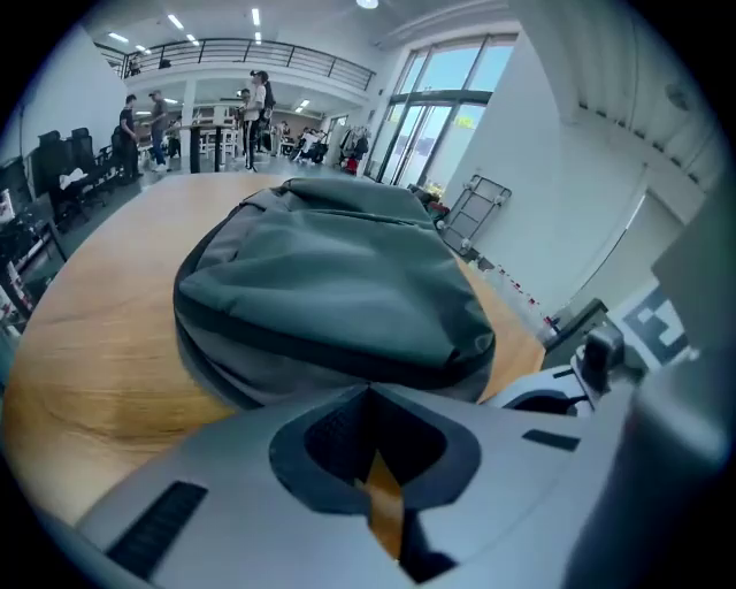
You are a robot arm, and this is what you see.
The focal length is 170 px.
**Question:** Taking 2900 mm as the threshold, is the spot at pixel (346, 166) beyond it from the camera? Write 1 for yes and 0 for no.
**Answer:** 1

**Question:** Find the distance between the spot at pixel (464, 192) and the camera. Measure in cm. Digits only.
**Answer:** 220.8

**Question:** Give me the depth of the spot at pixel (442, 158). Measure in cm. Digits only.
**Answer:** 272.4

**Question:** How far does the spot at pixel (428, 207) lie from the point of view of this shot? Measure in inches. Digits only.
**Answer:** 99.1

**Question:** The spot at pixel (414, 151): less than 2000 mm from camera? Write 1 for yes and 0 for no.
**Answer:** 0

